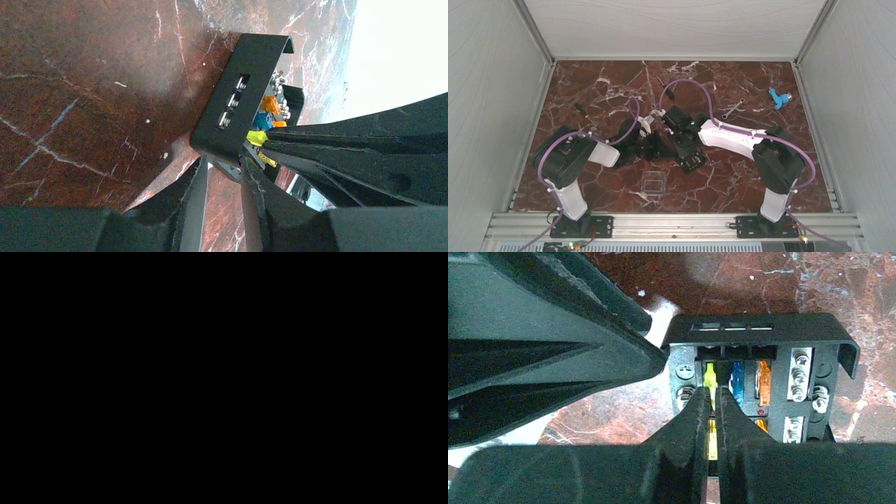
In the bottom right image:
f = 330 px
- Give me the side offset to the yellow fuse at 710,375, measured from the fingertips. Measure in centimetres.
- 0.3 centimetres to the right, more or less.
